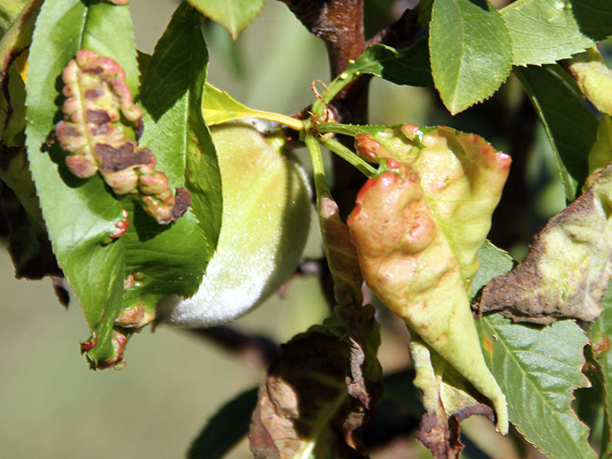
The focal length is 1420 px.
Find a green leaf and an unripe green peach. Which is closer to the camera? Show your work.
Green leaf: pixel (59, 190), depth ≈ 27.1 cm
Unripe green peach: pixel (248, 229), depth ≈ 30.5 cm
Compare the depths: 27.1 < 30.5
Closer to the camera: green leaf
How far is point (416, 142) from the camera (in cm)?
28.0
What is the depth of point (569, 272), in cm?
28.6
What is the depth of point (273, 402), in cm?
31.3
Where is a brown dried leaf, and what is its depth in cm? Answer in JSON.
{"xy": [577, 247], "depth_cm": 28.7}
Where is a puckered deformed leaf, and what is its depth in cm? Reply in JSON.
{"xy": [432, 237], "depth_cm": 27.1}
